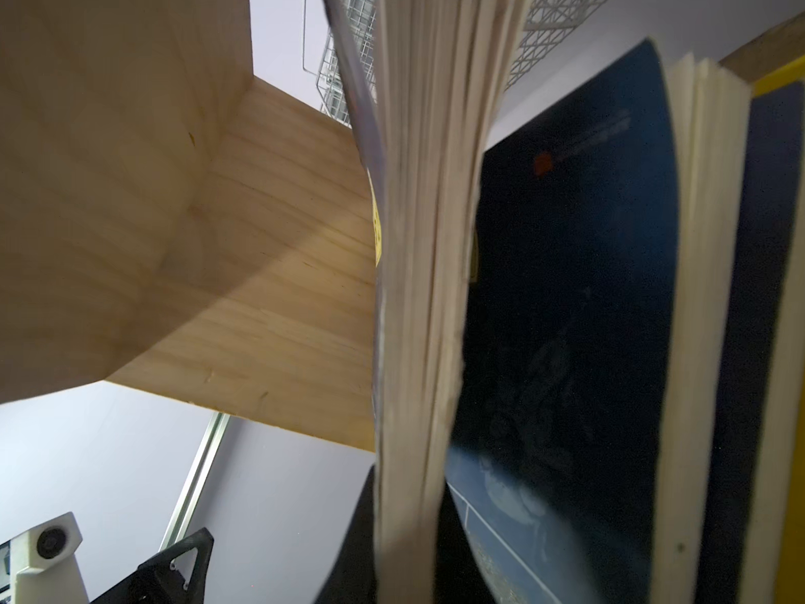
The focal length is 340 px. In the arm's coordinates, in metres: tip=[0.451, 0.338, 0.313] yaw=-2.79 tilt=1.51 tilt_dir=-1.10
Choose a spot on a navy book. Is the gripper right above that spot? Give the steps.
Navy book: pixel (554, 439)
Where the gripper would land: (505, 512)
Gap right in the image ≈ 0.030 m
Gap up in the image ≈ 0.005 m
Image right, in the arm's axes = (cos(yaw), sin(yaw)) = (cos(-2.79), sin(-2.79)) = (-0.939, -0.344)
Image up, in the arm's axes = (-sin(yaw), cos(yaw)) = (0.344, -0.939)
Move = gap right * image right + gap up * image up = 0.030 * (-0.939, -0.344) + 0.005 * (0.344, -0.939) = (-0.026, -0.015) m
Goal = tip + move = (0.451, 0.338) + (-0.026, -0.015) = (0.425, 0.323) m
Distance to move = sqrt((-0.026)^2 + (-0.015)^2) = 0.030 m
Lined up (within 0.02 m)? 0.030 >= 0.02, so no
